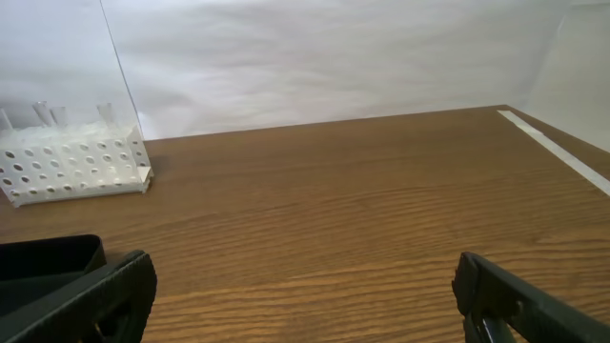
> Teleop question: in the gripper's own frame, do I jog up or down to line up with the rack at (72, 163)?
down
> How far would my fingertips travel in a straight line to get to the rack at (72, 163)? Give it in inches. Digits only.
17.5
